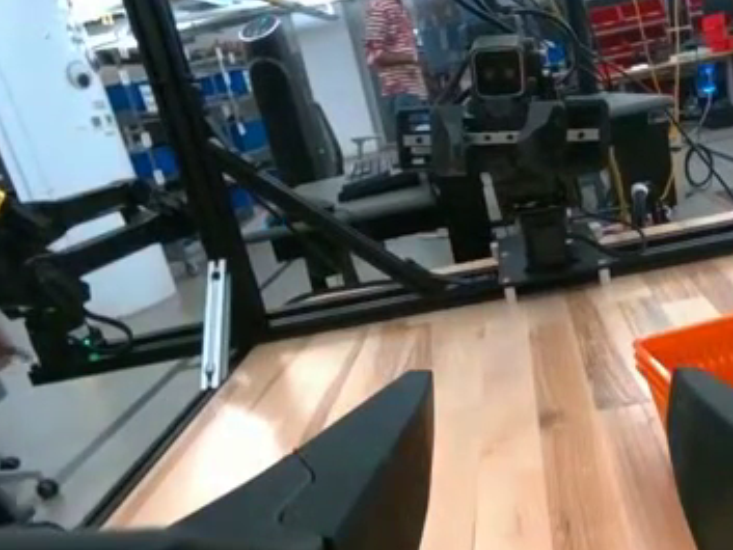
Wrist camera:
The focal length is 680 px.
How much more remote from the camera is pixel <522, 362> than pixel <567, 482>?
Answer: approx. 17.2 centimetres
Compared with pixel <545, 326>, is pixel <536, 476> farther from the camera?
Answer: nope
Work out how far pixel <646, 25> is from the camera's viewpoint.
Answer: approx. 384.0 centimetres
